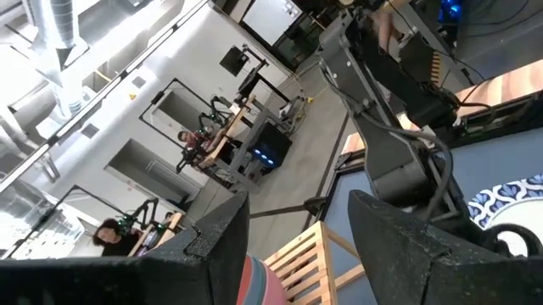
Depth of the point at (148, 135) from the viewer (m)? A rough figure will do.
Roughly 3.87 m
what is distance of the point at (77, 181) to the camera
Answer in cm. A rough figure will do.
Roughly 362 cm
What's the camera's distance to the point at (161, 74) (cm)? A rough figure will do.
Roughly 386 cm
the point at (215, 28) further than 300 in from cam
No
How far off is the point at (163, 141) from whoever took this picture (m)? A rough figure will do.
Roughly 3.92 m
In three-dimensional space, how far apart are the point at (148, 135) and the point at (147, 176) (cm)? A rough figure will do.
Roughly 58 cm
